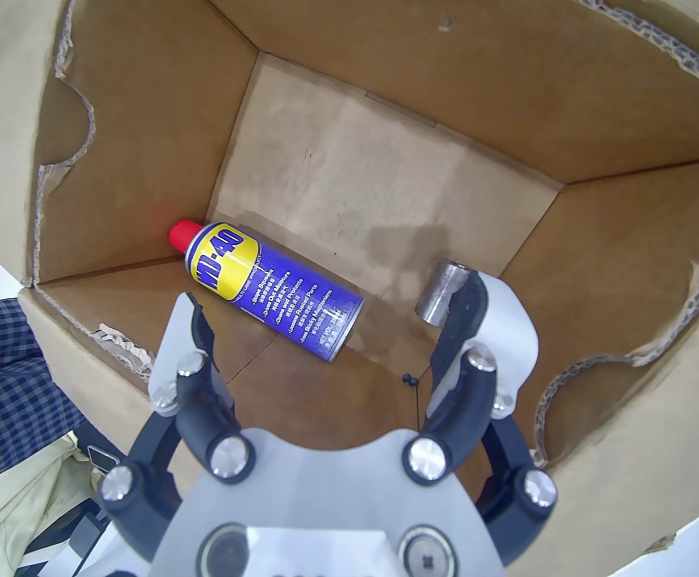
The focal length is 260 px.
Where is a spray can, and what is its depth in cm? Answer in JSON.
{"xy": [307, 307], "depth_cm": 20.8}
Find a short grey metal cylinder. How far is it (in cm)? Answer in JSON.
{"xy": [450, 275], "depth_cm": 20.0}
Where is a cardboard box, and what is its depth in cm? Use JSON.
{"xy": [527, 143], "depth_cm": 16.1}
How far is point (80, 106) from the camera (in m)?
0.140
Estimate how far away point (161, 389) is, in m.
0.081
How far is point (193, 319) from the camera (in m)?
0.099
